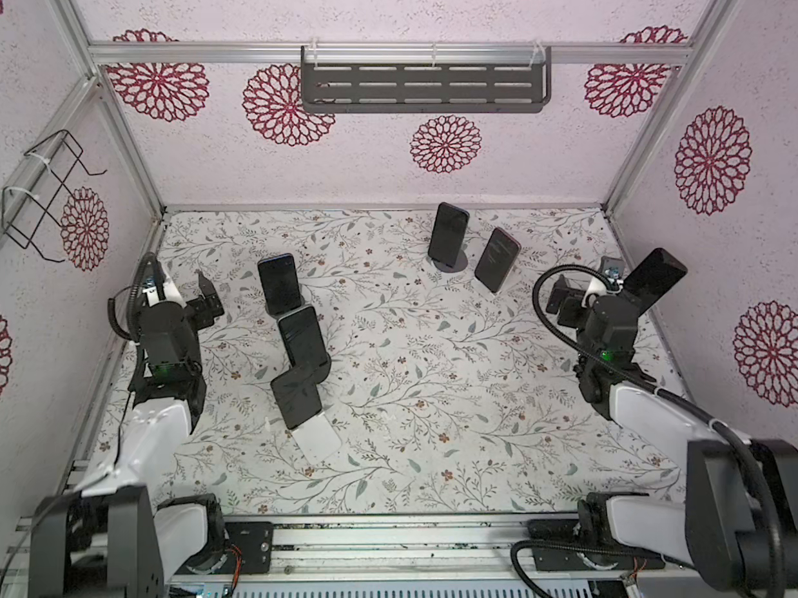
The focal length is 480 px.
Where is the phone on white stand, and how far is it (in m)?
(299, 397), 0.949 m
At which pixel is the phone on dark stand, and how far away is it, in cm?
(304, 323), 83.4 cm
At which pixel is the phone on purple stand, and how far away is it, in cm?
(278, 287), 94.6 cm
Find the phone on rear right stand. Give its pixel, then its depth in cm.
(501, 249), 98.5 cm
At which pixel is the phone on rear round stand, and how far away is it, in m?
(449, 226), 1.031 m
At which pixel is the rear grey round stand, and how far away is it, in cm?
(460, 262), 114.9 cm
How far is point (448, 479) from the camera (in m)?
0.824
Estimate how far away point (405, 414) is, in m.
0.901
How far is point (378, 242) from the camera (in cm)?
116.7
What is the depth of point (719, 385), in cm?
90.5
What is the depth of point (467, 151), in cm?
116.4
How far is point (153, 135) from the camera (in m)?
1.111
